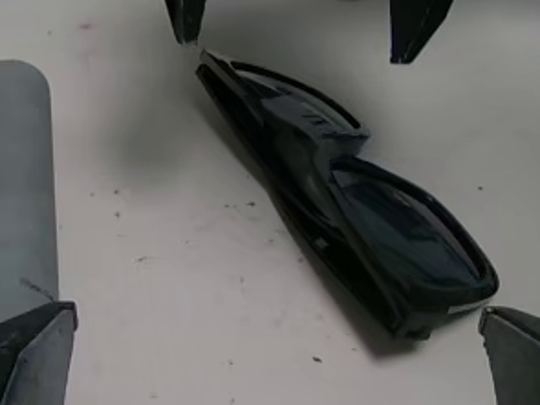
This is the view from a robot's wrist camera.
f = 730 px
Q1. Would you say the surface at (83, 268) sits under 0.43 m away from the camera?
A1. Yes

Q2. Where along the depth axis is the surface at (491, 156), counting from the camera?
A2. 0.263 m

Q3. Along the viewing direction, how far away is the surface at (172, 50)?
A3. 0.319 m

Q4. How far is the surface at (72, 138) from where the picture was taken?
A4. 0.261 m

